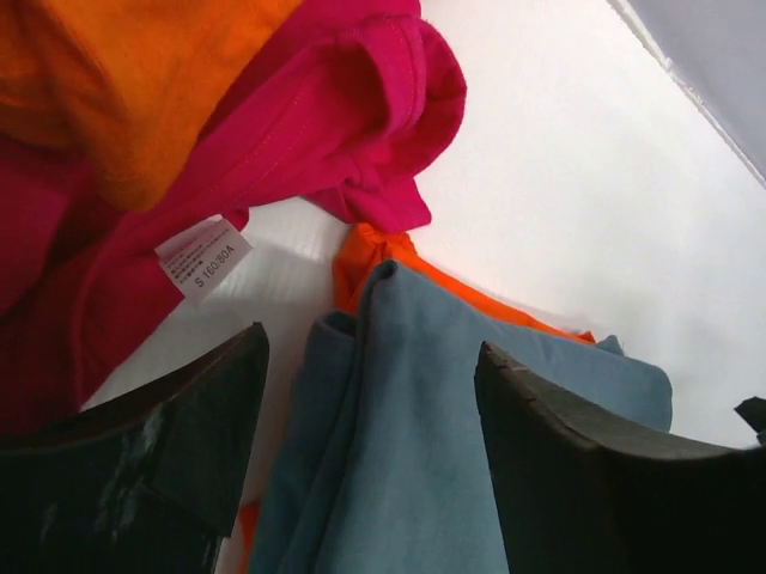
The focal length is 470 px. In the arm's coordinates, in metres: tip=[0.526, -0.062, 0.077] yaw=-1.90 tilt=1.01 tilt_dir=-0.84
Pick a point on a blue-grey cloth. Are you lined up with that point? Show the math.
Blue-grey cloth: at (444, 453)
Going straight down, the gripper lands at: (359, 350)
Offset right in the picture: about 0.038 m
Offset up in the picture: about -0.044 m
Picture right, in the arm's axes = (cos(yaw), sin(yaw)) = (cos(-1.90), sin(-1.90)) = (-0.323, -0.946)
Picture up, in the arm's axes = (-sin(yaw), cos(yaw)) = (0.946, -0.323)
Move = offset right * picture right + offset up * picture up = 0.038 * (-0.323, -0.946) + (-0.044) * (0.946, -0.323) = (-0.054, -0.022) m
Goal = tip + move = (0.526, -0.062) + (-0.054, -0.022) = (0.472, -0.084) m
Distance to move = sqrt((-0.054)^2 + (-0.022)^2) = 0.058 m
Lined up (within 0.02 m)? 0.058 >= 0.02, so no
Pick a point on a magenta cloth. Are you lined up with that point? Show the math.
Magenta cloth: at (310, 120)
Going straight down, the gripper lands at: (359, 350)
Offset right in the picture: about -0.007 m
Offset up in the picture: about 0.078 m
Picture right, in the arm's axes = (cos(yaw), sin(yaw)) = (cos(-1.90), sin(-1.90)) = (-0.323, -0.946)
Picture up, in the arm's axes = (-sin(yaw), cos(yaw)) = (0.946, -0.323)
Move = offset right * picture right + offset up * picture up = -0.007 * (-0.323, -0.946) + 0.078 * (0.946, -0.323) = (0.076, -0.019) m
Goal = tip + move = (0.526, -0.062) + (0.076, -0.019) = (0.602, -0.081) m
Distance to move = sqrt(0.076^2 + (-0.019)^2) = 0.078 m
Lined up (within 0.02 m)? 0.078 >= 0.02, so no
